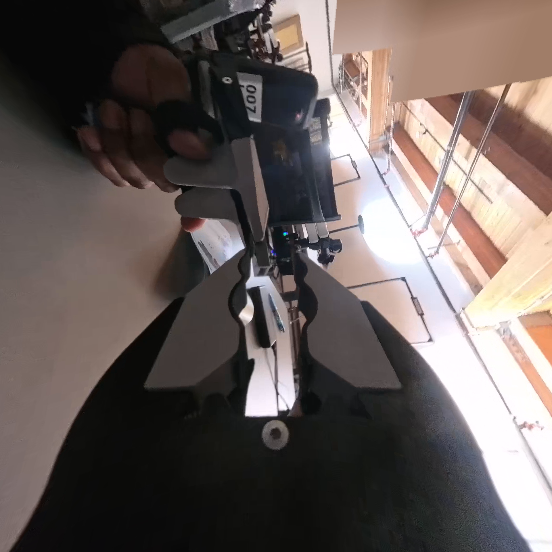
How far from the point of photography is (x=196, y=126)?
0.480ft

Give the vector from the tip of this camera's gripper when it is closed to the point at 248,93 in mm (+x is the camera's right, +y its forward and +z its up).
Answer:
(-23, 57, 151)

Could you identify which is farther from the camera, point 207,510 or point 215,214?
point 215,214

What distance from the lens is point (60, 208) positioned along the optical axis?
0.159 meters

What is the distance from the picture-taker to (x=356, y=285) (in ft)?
13.005

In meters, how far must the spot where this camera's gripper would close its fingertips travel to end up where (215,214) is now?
0.062

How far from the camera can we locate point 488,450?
9.294 ft

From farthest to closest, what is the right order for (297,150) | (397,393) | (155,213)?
(297,150)
(155,213)
(397,393)

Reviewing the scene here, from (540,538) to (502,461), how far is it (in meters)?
0.639

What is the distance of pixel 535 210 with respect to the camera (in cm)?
236.3

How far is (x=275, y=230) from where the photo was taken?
1.523 m

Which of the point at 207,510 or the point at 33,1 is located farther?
the point at 33,1

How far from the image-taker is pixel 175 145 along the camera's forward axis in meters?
0.142

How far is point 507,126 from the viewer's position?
9.244ft

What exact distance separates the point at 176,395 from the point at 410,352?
71 millimetres

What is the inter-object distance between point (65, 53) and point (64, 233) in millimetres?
120

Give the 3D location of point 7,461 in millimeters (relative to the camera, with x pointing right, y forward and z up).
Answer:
(-129, 112, -89)

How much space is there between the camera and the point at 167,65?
0.515 ft

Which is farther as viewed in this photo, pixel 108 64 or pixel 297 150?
pixel 297 150

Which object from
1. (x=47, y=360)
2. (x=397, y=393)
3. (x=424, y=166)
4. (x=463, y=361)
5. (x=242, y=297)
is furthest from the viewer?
(x=424, y=166)

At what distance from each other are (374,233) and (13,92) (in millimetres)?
5104

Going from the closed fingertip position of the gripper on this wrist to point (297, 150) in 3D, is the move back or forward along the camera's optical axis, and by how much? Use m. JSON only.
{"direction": "forward", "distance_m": 0.623}

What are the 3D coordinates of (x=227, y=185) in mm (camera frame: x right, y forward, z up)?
(-31, 146, 57)

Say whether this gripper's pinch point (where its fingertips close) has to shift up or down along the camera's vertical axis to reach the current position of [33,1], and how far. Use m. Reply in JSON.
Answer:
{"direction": "up", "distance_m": 0.151}

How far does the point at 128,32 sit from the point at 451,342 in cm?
441.7

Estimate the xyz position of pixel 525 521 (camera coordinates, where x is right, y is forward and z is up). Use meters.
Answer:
(2.706, 2.515, -2.671)

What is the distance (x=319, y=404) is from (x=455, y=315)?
3822 millimetres
